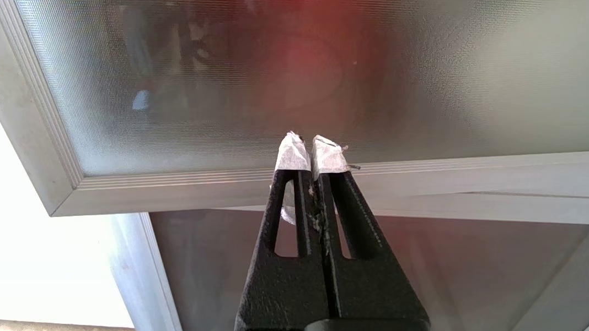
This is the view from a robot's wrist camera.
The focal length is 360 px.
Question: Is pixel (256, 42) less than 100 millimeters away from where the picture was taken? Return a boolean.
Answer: False

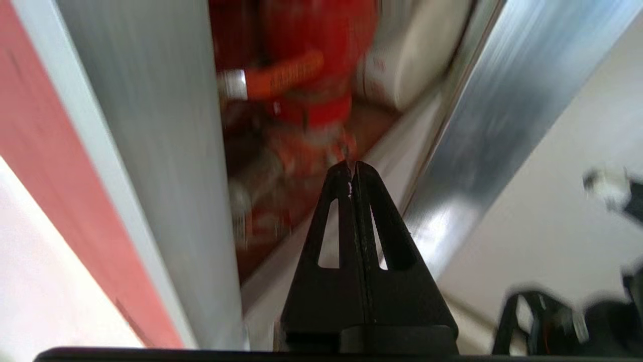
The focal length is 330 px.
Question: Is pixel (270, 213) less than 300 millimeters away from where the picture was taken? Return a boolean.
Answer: False

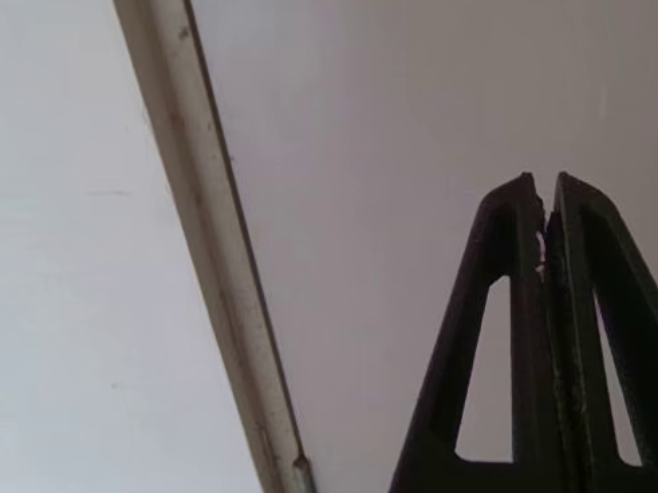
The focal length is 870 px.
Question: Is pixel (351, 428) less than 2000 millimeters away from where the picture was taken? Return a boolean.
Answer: True

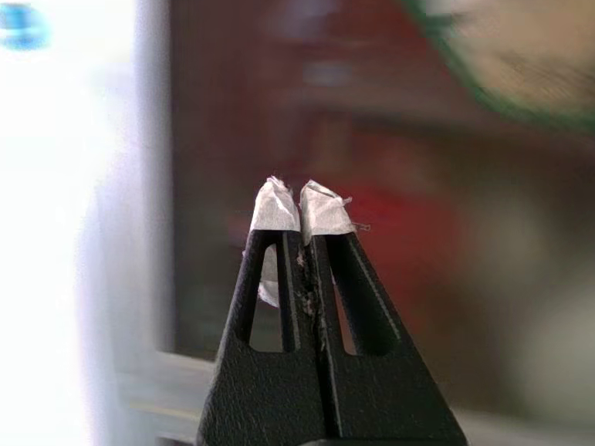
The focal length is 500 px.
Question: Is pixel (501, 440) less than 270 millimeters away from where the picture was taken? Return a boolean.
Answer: False

